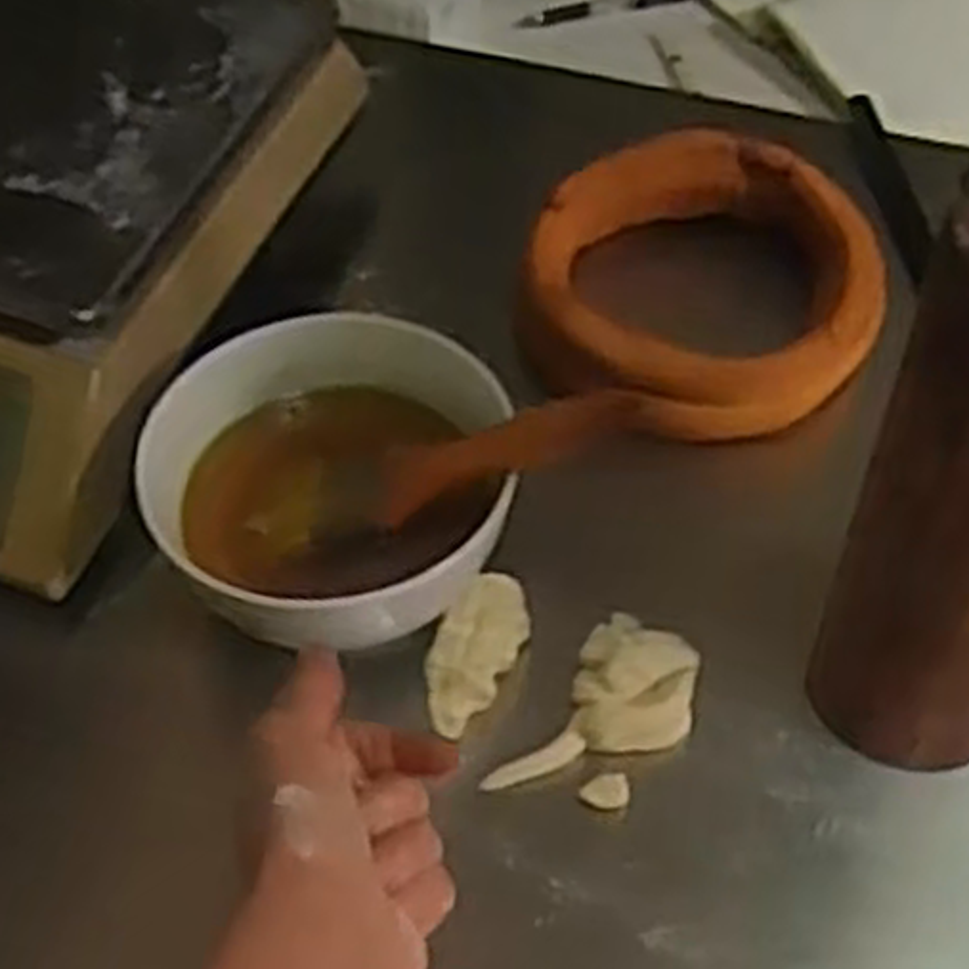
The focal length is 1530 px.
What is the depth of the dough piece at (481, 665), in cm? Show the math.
Opposite edges: (515, 578), (430, 725)
True size ≈ 6.8 cm
Size in the image = √((515 - 430)² + (725 - 578)²) = 170 px
Depth = focal length × true size / size in the image = 1530 × 6.8 / 170 = 61.2 cm
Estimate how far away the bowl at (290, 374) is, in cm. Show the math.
Opposite edges: (133, 480), (519, 480)
True size ≈ 15.6 cm
Size in the image = 519 - 133 = 386 px
Depth = focal length × true size / size in the image = 1530 × 15.6 / 386 = 61.8 cm
